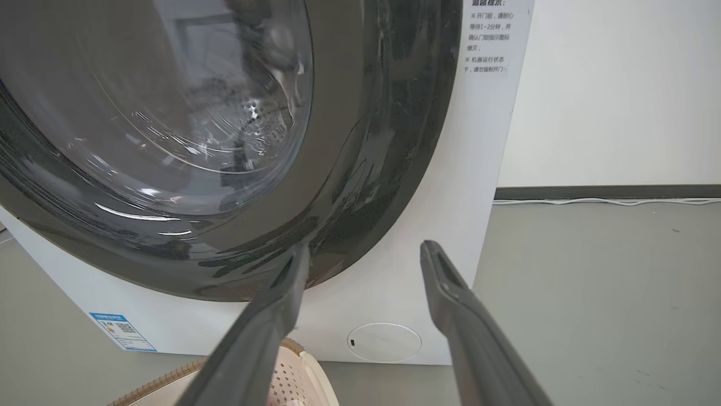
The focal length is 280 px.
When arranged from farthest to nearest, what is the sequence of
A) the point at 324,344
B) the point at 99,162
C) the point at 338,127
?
the point at 324,344, the point at 99,162, the point at 338,127

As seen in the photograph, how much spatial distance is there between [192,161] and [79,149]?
115 millimetres

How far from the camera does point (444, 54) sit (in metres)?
0.148

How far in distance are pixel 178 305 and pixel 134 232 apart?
0.501ft

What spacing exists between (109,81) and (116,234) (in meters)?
0.155

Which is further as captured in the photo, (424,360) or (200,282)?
(424,360)

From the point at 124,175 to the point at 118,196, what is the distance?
0.023 metres

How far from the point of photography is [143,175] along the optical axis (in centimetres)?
28.8

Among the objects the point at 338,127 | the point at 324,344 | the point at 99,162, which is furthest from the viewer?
the point at 324,344

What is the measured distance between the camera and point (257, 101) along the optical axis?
0.245 metres

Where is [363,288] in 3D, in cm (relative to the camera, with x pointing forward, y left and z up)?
(33.1, -0.5, -10.2)

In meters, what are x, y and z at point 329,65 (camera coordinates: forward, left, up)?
(0.173, 0.019, 0.087)

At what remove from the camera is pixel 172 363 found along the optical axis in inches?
19.29

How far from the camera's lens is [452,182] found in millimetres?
242

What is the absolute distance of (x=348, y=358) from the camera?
0.444 meters

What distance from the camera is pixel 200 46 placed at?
0.756 feet

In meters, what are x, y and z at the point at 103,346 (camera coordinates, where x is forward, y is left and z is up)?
(0.534, 0.517, -0.288)

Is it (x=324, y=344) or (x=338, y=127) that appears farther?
(x=324, y=344)

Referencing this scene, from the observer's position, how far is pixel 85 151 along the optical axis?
274mm

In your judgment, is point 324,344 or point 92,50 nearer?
point 92,50

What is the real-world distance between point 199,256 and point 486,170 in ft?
0.961

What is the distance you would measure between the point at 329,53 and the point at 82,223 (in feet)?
1.047

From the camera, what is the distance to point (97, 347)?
531mm
